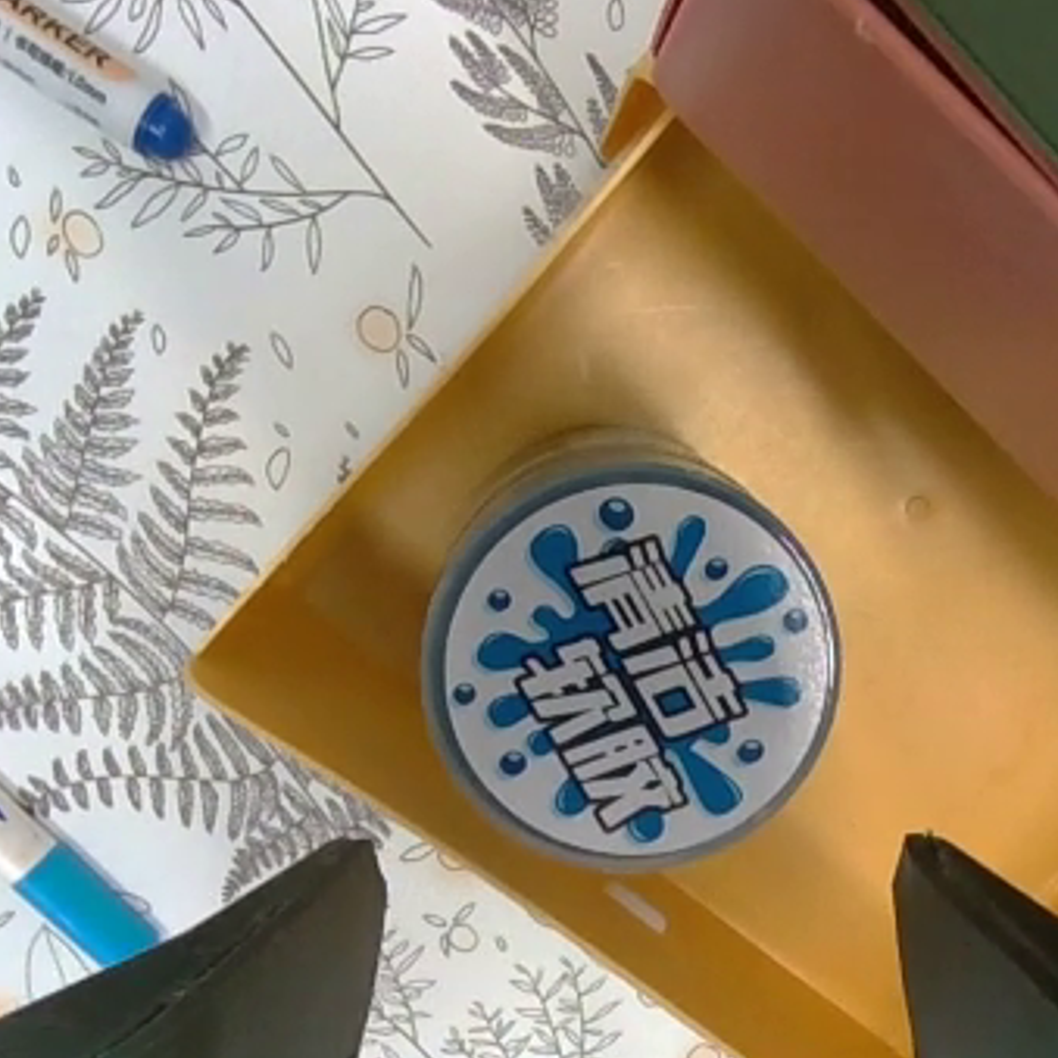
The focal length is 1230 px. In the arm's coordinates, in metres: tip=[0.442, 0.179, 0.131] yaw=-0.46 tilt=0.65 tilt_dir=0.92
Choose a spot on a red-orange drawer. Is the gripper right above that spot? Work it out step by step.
Red-orange drawer: pixel (969, 248)
Going straight down, the gripper lands at: (598, 766)
Error right in the picture ≈ 0.033 m
Error up in the picture ≈ 0.070 m
Picture right, in the arm's axes = (cos(yaw), sin(yaw)) = (cos(-0.46), sin(-0.46)) = (0.896, -0.444)
Picture up, in the arm's axes = (-sin(yaw), cos(yaw)) = (0.444, 0.896)
Move = error right × picture right + error up × picture up = 0.033 × (0.896, -0.444) + 0.070 × (0.444, 0.896) = (0.061, 0.048) m
Goal = tip + move = (0.442, 0.179) + (0.061, 0.048) = (0.503, 0.227) m
Distance to move = √(0.061² + 0.048²) = 0.078 m
Lined up (within 0.02 m)? 0.078 ≥ 0.02, so no
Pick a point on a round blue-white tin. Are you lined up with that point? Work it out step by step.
Round blue-white tin: pixel (628, 628)
Going straight down, the gripper lands at: (598, 766)
Error right in the picture ≈ 0.005 m
Error up in the picture ≈ 0.022 m
Picture right, in the arm's axes = (cos(yaw), sin(yaw)) = (cos(-0.46), sin(-0.46)) = (0.896, -0.444)
Picture up, in the arm's axes = (-sin(yaw), cos(yaw)) = (0.444, 0.896)
Move = error right × picture right + error up × picture up = 0.005 × (0.896, -0.444) + 0.022 × (0.444, 0.896) = (0.014, 0.017) m
Goal = tip + move = (0.442, 0.179) + (0.014, 0.017) = (0.456, 0.196) m
Distance to move = √(0.014² + 0.017²) = 0.022 m
Lined up (within 0.02 m)? 0.022 ≥ 0.02, so no
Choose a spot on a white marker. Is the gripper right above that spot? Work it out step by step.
White marker: pixel (95, 76)
Going straight down, the gripper lands at: (598, 766)
Error right in the picture ≈ -0.081 m
Error up in the picture ≈ 0.111 m
Picture right, in the arm's axes = (cos(yaw), sin(yaw)) = (cos(-0.46), sin(-0.46)) = (0.896, -0.444)
Picture up, in the arm's axes = (-sin(yaw), cos(yaw)) = (0.444, 0.896)
Move = error right × picture right + error up × picture up = -0.081 × (0.896, -0.444) + 0.111 × (0.444, 0.896) = (-0.023, 0.135) m
Goal = tip + move = (0.442, 0.179) + (-0.023, 0.135) = (0.419, 0.314) m
Distance to move = √((-0.023)² + 0.135²) = 0.137 m
Lined up (within 0.02 m)? 0.137 ≥ 0.02, so no
